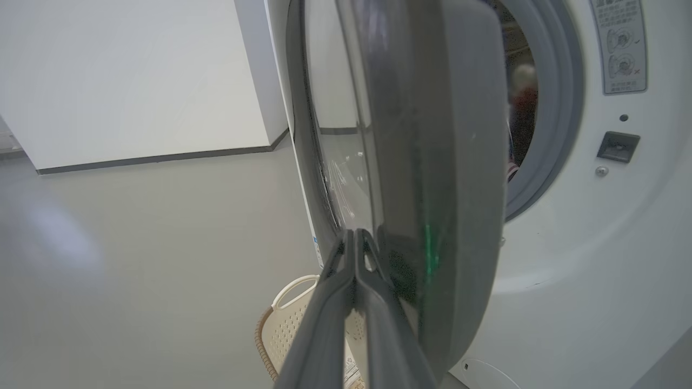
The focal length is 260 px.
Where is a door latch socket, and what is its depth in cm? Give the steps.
Location: (618, 146)
Opposite edges: (615, 160), (621, 133)
Apparent span = √((621 − 615)² + (160 − 133)²) = 28 px
True span ≈ 1.9 cm
Depth = focal length × true span / apparent span = 260 × 1.9 / 28 = 17.6 cm
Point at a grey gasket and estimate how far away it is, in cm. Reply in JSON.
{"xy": [562, 108], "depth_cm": 19.4}
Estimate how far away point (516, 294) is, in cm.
27.0
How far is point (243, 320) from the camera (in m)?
0.60
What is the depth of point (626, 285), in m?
0.19
